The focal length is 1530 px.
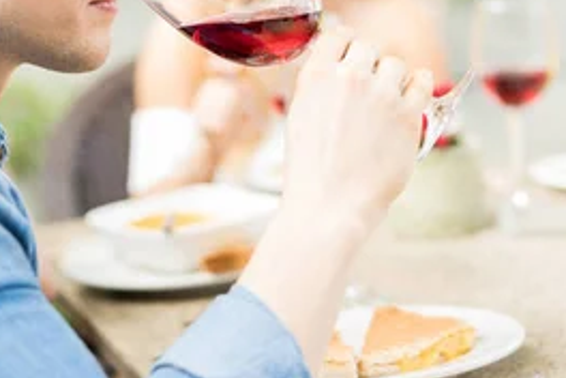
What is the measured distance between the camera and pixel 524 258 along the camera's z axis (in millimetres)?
1958

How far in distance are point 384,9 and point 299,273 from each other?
98.2 inches

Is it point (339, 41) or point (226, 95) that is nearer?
point (339, 41)

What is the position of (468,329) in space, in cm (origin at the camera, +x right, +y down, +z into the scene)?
(17, 13, 145)

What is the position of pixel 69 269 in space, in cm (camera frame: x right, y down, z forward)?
(-28, 10, 202)

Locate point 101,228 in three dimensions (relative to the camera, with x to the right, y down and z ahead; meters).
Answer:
(-0.24, 0.05, 2.03)

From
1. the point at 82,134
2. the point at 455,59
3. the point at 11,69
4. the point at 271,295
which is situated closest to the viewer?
the point at 271,295

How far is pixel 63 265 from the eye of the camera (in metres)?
2.06

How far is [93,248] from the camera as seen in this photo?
7.12 ft

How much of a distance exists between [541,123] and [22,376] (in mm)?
4772

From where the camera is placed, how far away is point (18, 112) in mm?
4800

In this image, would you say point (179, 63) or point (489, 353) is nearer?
point (489, 353)

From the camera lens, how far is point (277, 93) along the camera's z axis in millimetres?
2479

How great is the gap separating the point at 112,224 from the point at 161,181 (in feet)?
1.91

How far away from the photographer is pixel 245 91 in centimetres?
273

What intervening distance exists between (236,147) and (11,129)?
1690mm

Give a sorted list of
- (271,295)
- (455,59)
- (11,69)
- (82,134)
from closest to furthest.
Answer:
(271,295) < (11,69) < (82,134) < (455,59)

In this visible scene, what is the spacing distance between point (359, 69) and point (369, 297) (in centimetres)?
63

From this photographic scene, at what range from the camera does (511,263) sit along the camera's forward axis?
194cm

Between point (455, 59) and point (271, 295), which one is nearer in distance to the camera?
point (271, 295)

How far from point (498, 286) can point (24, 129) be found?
3.20m

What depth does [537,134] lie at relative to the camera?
562 cm

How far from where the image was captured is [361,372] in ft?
4.54
